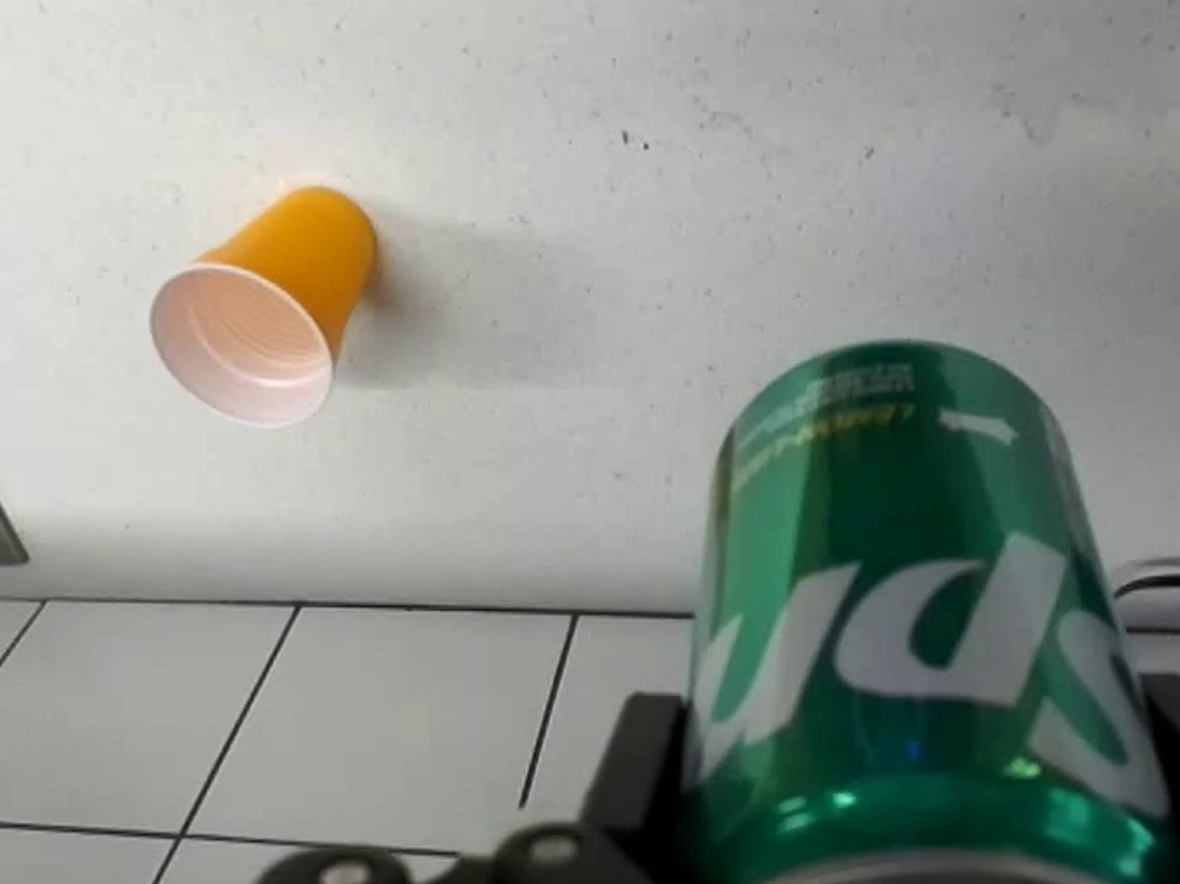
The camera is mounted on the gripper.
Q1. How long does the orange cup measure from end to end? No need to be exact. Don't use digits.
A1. Twelve centimetres.

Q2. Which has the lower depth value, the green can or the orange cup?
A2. The green can.

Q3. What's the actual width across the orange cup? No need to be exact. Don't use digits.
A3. Eight centimetres.

